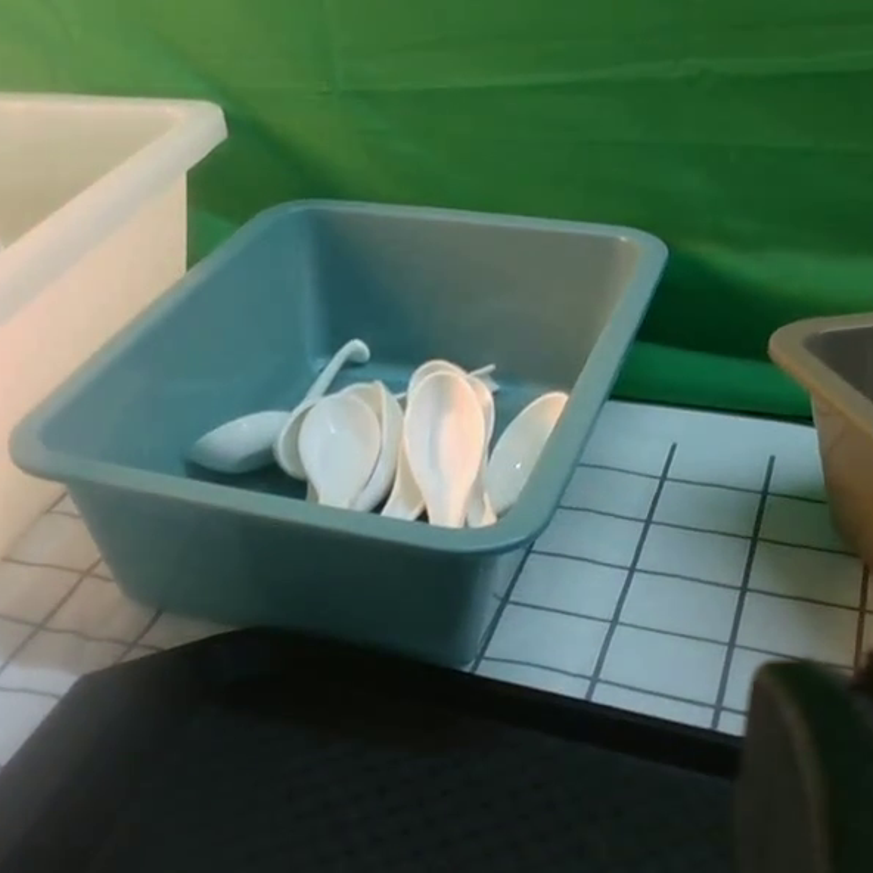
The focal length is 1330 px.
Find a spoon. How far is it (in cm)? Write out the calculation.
Pixel: (338, 440)
Endpoints: (300, 450), (381, 450)
Size in pixels = 381 - 300 = 81 px
Actual size: about 4.0 cm
Distance = focal length * actual size / size in pixels = 1330 * 4.0 / 81 = 65.7 cm
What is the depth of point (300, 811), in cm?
48.8
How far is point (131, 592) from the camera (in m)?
0.59
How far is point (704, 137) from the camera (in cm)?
67.2
